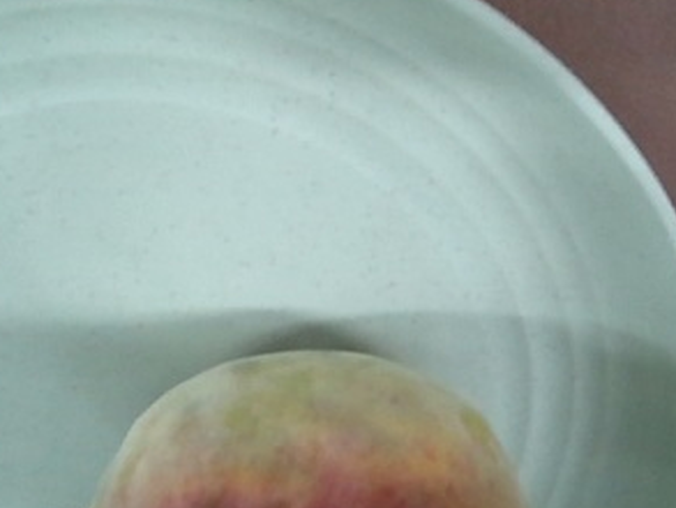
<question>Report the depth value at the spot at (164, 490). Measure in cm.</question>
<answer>Approx. 13.3 cm.</answer>
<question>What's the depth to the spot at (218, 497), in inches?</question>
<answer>Approx. 5.1 in.</answer>
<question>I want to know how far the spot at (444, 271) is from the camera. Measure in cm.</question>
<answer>Approx. 17.3 cm.</answer>
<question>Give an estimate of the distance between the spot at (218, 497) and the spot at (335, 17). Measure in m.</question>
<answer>Approx. 0.077 m.</answer>
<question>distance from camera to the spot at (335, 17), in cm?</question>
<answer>Approx. 14.4 cm.</answer>
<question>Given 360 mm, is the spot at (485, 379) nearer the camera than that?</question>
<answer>Yes.</answer>
